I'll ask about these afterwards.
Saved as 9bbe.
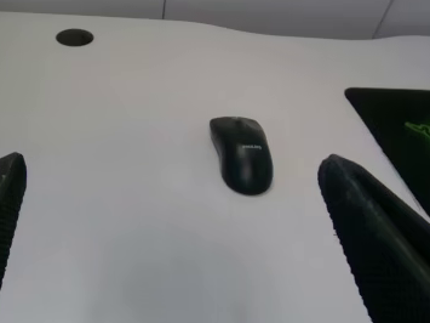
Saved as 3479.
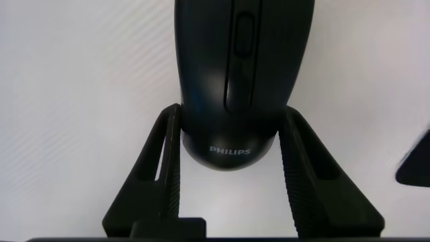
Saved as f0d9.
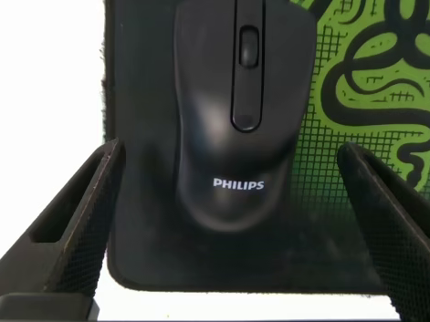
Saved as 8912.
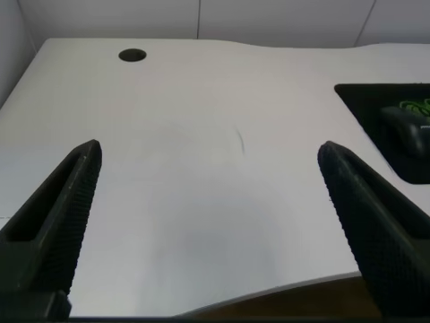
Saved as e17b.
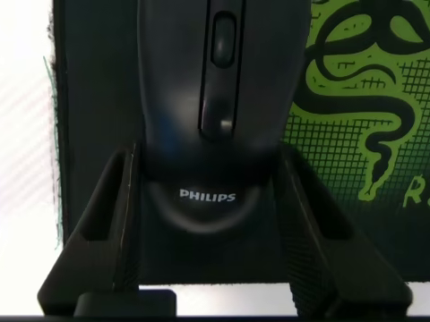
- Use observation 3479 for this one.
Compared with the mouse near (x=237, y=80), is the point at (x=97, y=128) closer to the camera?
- No.
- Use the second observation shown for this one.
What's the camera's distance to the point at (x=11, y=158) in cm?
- 19.7 centimetres or so.
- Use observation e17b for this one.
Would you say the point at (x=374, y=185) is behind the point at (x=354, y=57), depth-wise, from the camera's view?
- Yes.
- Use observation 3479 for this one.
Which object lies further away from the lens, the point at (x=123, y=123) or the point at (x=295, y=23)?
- Looks like the point at (x=123, y=123).
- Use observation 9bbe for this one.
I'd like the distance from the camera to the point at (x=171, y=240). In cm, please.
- Depth: 35.8 centimetres.
